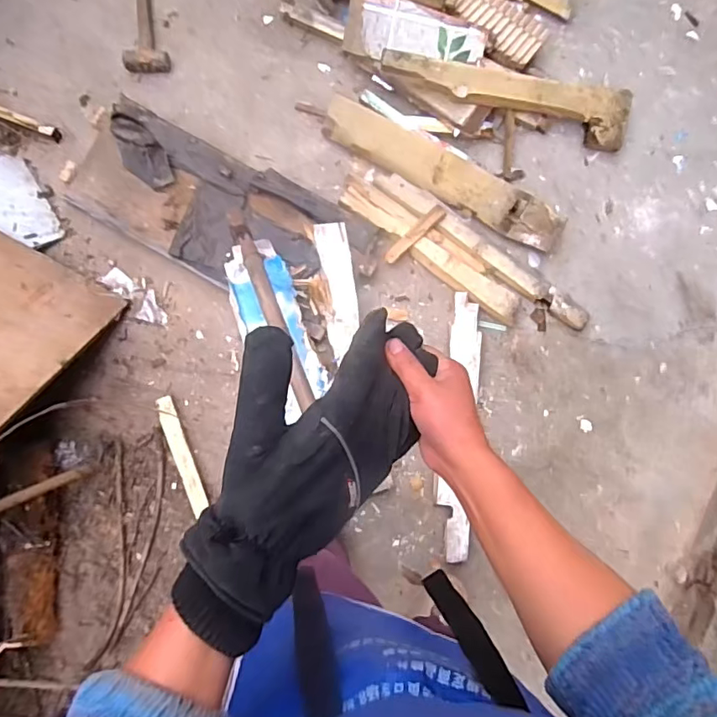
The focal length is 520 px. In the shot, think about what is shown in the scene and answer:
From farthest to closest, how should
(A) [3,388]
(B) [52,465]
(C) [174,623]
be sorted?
(B) [52,465]
(A) [3,388]
(C) [174,623]

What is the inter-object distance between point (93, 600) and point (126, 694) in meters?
1.072

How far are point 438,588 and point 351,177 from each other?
1.011 metres

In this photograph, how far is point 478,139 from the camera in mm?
1341

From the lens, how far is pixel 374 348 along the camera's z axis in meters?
0.393

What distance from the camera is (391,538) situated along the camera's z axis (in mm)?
1233

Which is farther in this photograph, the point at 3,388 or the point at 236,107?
the point at 236,107

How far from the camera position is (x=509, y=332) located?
51.15 inches

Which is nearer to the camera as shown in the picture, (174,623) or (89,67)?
(174,623)

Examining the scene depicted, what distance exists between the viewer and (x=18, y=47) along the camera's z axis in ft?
4.296

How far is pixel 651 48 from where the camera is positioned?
4.599ft

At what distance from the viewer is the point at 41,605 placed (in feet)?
3.840

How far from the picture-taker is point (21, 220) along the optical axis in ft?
4.195

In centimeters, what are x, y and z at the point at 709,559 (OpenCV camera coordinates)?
(82.6, 47.3, 117.3)

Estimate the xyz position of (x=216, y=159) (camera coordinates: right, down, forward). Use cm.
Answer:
(-33.3, -47.2, 126.5)

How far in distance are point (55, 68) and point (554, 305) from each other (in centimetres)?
134.5

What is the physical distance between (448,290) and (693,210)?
72.4 centimetres

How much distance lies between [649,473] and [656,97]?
40.15 inches

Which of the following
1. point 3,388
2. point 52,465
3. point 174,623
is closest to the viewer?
point 174,623

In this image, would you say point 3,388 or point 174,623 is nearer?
point 174,623

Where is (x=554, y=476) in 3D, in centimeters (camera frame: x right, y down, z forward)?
(49.3, 29.6, 127.7)

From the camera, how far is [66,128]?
1308 mm

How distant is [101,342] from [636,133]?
148.8cm
